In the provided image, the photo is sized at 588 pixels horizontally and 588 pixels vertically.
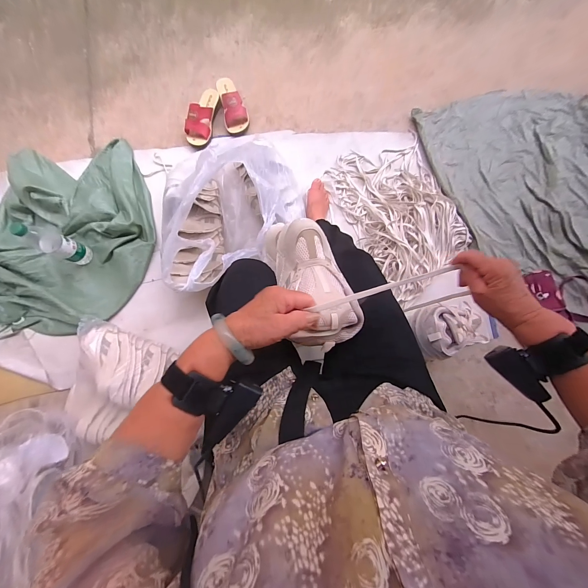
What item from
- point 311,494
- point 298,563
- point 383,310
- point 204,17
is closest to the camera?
point 298,563

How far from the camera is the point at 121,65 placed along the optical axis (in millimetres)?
1065

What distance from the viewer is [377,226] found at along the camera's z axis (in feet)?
2.948

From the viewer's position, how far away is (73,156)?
0.960 metres

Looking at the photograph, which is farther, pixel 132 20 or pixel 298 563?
pixel 132 20

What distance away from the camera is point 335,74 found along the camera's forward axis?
108.8 centimetres

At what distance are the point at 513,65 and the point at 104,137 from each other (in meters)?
1.546

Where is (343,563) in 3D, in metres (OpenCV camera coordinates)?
(0.028, 0.153, 0.156)

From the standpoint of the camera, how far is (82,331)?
2.420ft

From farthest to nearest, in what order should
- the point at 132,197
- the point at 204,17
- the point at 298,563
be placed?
the point at 204,17
the point at 132,197
the point at 298,563

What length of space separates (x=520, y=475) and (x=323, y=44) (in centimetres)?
146.0

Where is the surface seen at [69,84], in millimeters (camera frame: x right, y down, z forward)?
(-844, -788, 1035)

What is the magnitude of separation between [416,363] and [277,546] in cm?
37.8

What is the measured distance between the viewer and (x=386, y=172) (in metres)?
0.964

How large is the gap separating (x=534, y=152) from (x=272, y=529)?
140.4cm

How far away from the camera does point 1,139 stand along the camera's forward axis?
39.04 inches

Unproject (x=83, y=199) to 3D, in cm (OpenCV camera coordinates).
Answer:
(-66.4, -29.7, 86.4)

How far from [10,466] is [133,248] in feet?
1.915

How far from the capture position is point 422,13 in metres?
1.176

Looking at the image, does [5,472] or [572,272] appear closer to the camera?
[5,472]

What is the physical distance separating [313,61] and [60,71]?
38.36 inches

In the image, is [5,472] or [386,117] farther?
[386,117]

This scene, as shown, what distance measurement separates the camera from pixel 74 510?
212 mm
